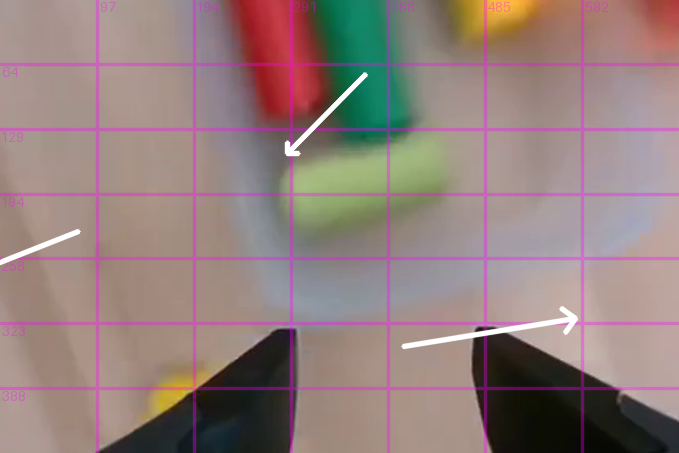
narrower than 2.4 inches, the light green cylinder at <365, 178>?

Yep

